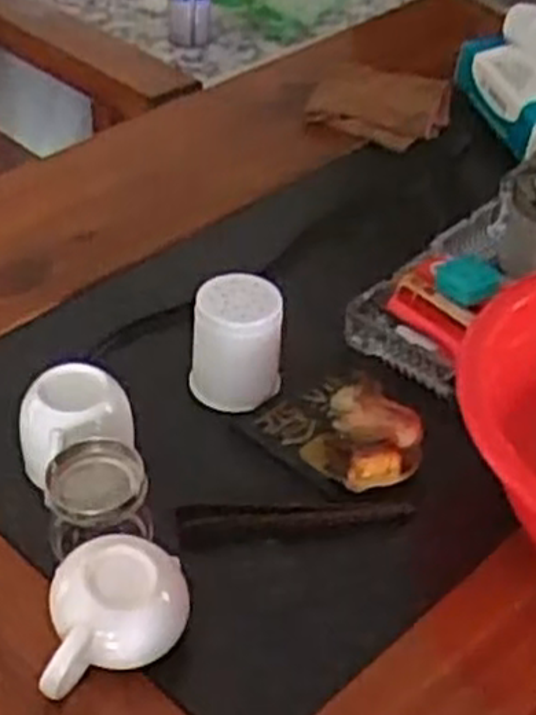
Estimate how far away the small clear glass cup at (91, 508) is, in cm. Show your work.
Edges: (63, 448), (63, 559)
True span ≈ 6.9 cm
Span in pixels = 559 − 448 = 111 px
Focal length ≈ 1030 px
Depth = focal length × true span / span in pixels = 1030 × 6.9 / 111 = 64.0 cm
